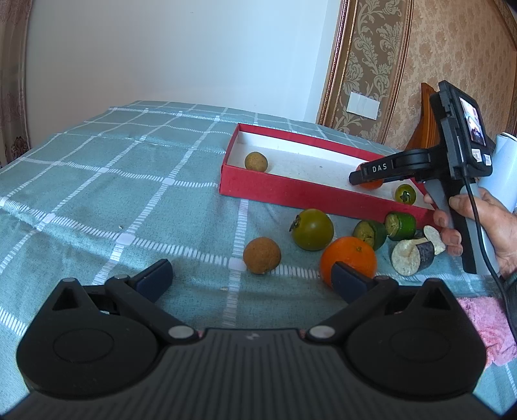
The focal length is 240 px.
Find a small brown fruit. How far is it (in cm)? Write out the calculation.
Position in the image: (261, 256)
Edges: (245, 263), (278, 246)
Apparent span = sqrt((278 - 245)^2 + (263 - 246)^2) = 37 px
Physical span: about 2.6 cm
Distance from the camera = focal length * physical span / apparent span = 240 * 2.6 / 37 = 16.9 cm
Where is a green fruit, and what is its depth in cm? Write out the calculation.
Position in the image: (311, 229)
Edges: (296, 244), (327, 216)
Apparent span = sqrt((327 - 296)^2 + (244 - 216)^2) = 42 px
Physical span: about 3.5 cm
Distance from the camera = focal length * physical span / apparent span = 240 * 3.5 / 42 = 20.0 cm
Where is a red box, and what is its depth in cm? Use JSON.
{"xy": [307, 171], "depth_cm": 34.5}
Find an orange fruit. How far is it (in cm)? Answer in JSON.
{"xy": [349, 250], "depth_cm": 15.8}
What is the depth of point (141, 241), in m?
0.173
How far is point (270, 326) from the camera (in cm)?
13.3
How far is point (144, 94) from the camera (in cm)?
76.8
